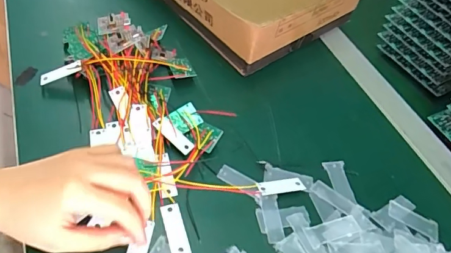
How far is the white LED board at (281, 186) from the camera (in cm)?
39.2
